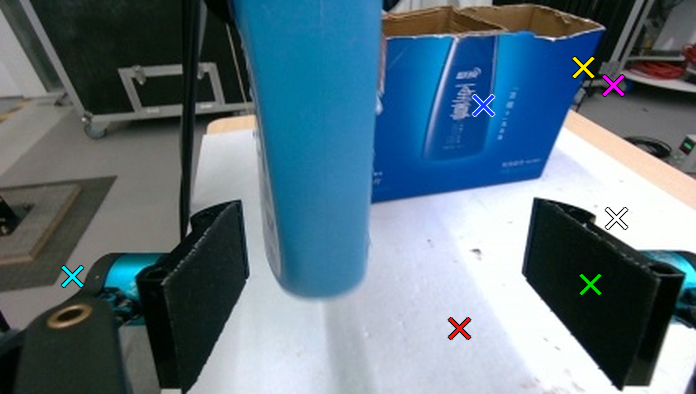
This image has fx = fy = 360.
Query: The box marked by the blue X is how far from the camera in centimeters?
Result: 33.0 cm.
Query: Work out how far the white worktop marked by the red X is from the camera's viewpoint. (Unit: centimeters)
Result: 26.2 cm.
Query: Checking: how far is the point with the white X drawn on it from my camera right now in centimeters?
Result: 35.3 cm.
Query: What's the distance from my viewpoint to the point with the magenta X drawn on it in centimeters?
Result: 223.4 cm.
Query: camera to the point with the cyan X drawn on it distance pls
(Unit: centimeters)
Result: 111.7 cm.
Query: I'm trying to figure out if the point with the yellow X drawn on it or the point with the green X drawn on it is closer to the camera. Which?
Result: The point with the green X drawn on it.
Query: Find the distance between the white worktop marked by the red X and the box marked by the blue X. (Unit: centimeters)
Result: 19.8 cm.
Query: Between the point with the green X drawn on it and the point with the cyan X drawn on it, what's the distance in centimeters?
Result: 140.9 cm.
